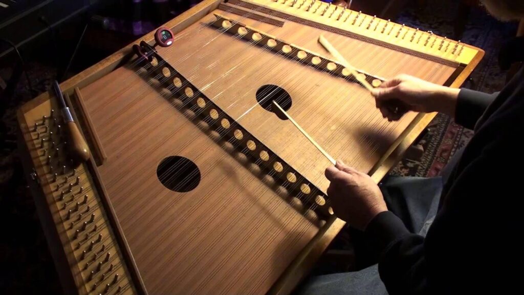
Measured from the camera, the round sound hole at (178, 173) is 1.59 m away.
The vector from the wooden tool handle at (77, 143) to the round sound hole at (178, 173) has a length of 0.23 m.
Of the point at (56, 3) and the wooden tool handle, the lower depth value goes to the wooden tool handle.
